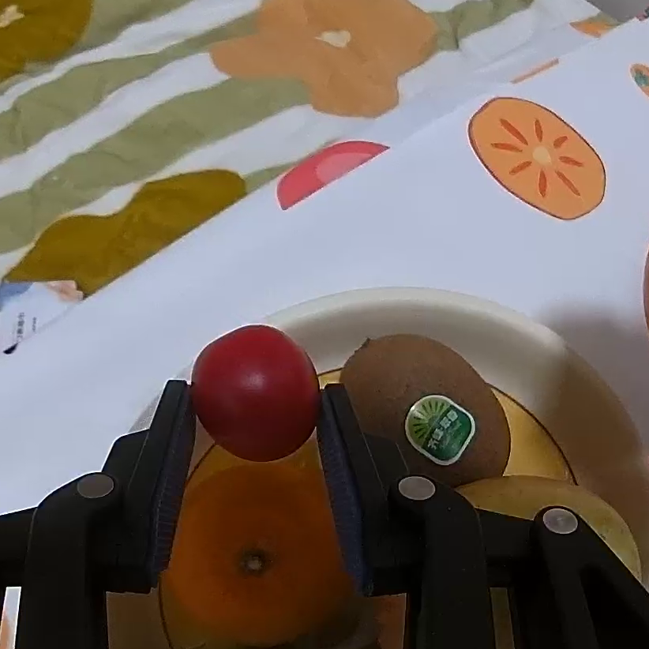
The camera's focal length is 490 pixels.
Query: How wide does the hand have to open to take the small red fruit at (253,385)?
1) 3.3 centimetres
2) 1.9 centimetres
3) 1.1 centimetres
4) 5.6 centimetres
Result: 1)
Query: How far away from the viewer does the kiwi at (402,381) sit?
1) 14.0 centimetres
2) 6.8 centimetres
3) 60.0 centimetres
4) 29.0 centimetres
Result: 1)
